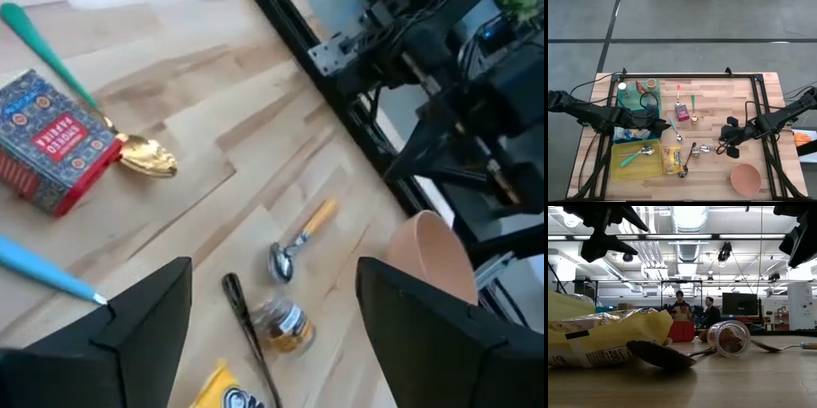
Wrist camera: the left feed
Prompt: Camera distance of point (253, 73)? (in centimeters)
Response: 50.3

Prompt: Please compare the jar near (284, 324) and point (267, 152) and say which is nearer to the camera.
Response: jar near (284, 324)

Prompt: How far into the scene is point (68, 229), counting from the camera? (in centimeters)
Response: 26.1

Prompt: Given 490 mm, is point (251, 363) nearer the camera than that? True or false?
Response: true

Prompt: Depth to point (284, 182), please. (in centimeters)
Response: 45.6

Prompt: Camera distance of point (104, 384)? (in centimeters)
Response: 5.1

